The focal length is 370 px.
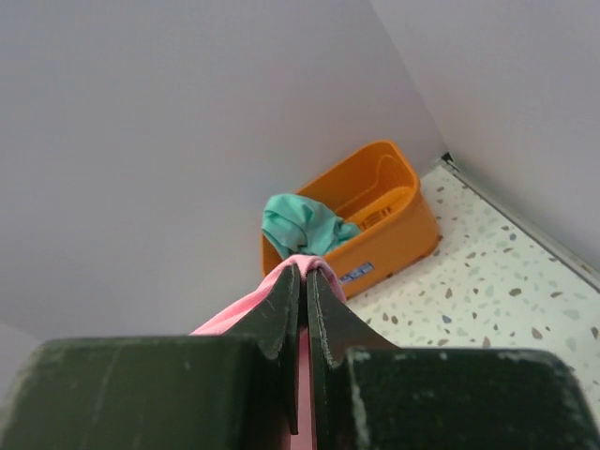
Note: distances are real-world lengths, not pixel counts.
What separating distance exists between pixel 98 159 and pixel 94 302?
404 mm

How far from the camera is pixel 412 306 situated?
72.2 centimetres

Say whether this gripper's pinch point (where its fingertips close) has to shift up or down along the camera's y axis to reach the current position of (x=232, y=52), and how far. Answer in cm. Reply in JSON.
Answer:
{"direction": "up", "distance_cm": 36.6}

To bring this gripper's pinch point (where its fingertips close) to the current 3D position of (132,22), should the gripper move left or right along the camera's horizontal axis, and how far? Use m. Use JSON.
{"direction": "left", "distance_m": 0.309}

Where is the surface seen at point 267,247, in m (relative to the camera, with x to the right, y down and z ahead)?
(-0.094, 0.040, 0.868)

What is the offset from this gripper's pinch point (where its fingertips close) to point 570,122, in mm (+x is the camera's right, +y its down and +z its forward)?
(304, -143, 270)

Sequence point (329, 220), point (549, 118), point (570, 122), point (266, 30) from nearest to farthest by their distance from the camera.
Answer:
1. point (570, 122)
2. point (549, 118)
3. point (266, 30)
4. point (329, 220)

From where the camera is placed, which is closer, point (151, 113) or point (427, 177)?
point (151, 113)

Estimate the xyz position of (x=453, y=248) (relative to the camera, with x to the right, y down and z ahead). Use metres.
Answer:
(0.296, 0.037, 0.747)

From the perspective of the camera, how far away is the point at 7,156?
713 mm

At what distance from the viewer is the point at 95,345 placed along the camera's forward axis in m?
0.03

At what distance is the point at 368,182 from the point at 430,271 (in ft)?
0.94

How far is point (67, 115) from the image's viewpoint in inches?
27.67

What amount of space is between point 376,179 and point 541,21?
0.57m

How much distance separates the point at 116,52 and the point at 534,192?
78.2 cm

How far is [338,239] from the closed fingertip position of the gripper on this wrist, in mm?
745

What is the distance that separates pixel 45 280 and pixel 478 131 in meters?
1.02

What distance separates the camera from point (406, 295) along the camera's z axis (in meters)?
0.74

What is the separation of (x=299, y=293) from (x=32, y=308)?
1.08 meters

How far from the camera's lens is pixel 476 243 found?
28.44 inches

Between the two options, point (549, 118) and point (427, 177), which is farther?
point (427, 177)

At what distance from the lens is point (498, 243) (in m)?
0.69

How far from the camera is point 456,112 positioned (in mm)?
716

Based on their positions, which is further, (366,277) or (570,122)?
(366,277)

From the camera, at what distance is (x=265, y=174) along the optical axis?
87.2cm

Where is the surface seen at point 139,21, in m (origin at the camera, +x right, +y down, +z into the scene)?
(-0.299, -0.373, 0.648)

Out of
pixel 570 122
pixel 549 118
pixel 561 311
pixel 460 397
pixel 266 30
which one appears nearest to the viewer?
pixel 460 397
